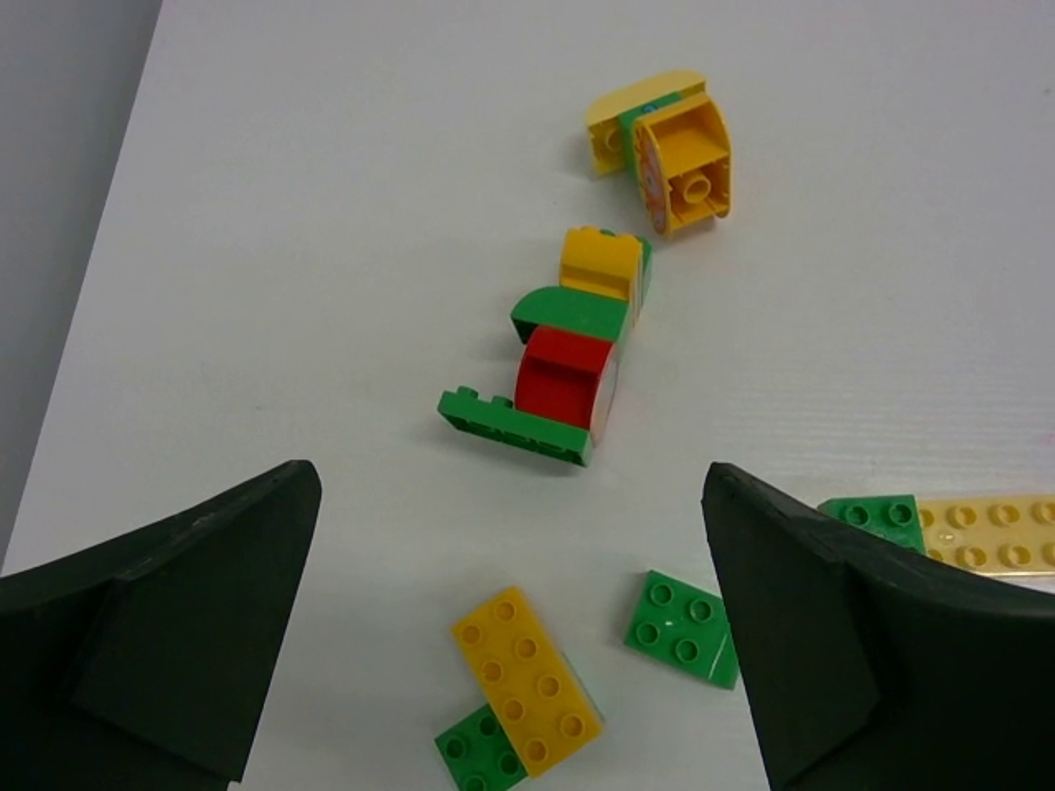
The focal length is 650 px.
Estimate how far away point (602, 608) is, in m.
0.277
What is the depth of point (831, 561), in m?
0.086
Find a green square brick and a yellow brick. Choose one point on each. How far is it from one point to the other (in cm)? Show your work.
Green square brick: pixel (887, 518), depth ≈ 24.4 cm
Yellow brick: pixel (544, 709), depth ≈ 24.2 cm
Difference in the image plane ≈ 14.9 cm
Depth difference = 24.4 − 24.2 = 0.2 cm
Straight-line distance = √(difference in the image plane² + depth difference²) = √(14.9² + 0.2²) = 14.9 cm
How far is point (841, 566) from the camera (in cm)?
8.4
